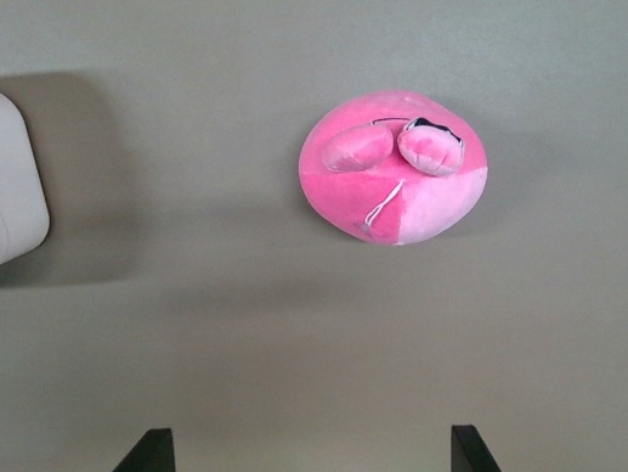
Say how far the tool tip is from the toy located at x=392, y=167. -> 27.9 cm
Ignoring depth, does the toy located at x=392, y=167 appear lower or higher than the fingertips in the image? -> higher
